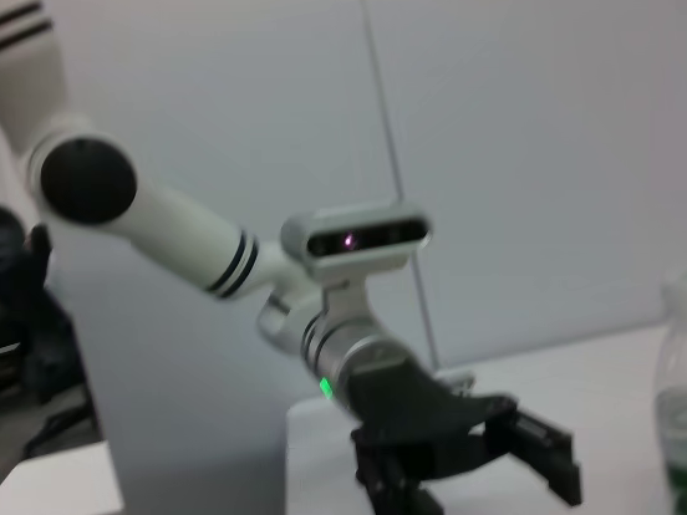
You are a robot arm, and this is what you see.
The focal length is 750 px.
I'm trying to figure out how much farther back the spot at pixel (449, 57) is than the spot at pixel (593, 498). Any idea (metres)?
0.333 m.
What's nearer the camera in this picture, the spot at pixel (35, 360) or the spot at pixel (75, 47)?
The spot at pixel (75, 47).
Say the depth of the spot at pixel (560, 202). Answer in metres.
0.908 m.
